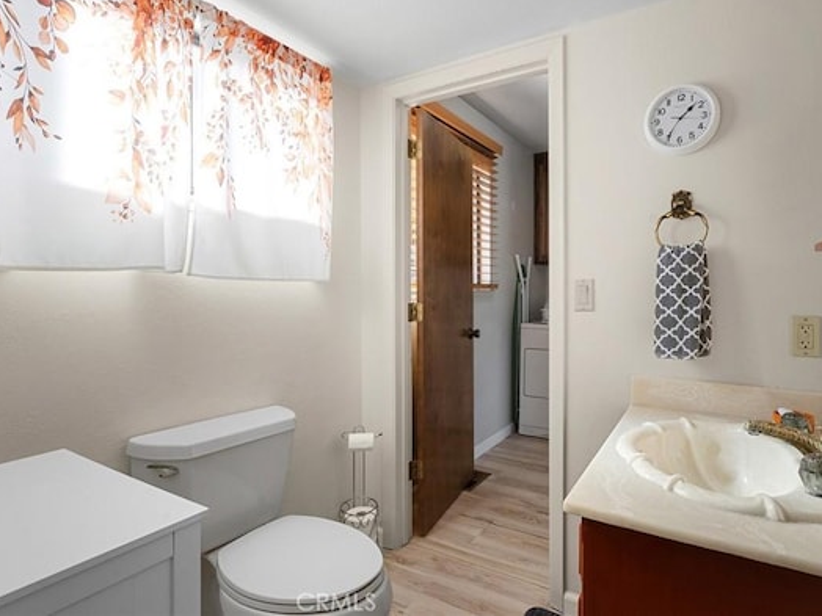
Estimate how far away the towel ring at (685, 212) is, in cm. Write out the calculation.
Opposite edges: (654, 227), (709, 227)
Actual size ≈ 18.1 cm
Apparent size = 709 - 654 = 55 px
Focal length ≈ 450 px
Distance from the camera = focal length × actual size / apparent size = 450 × 18.1 / 55 = 148.1 cm
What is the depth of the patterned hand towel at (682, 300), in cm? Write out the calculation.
Opposite edges: (682, 244), (682, 360)
Actual size ≈ 36.0 cm
Apparent size = 360 - 244 = 116 px
Distance from the camera = focal length × actual size / apparent size = 450 × 36.0 / 116 = 139.7 cm
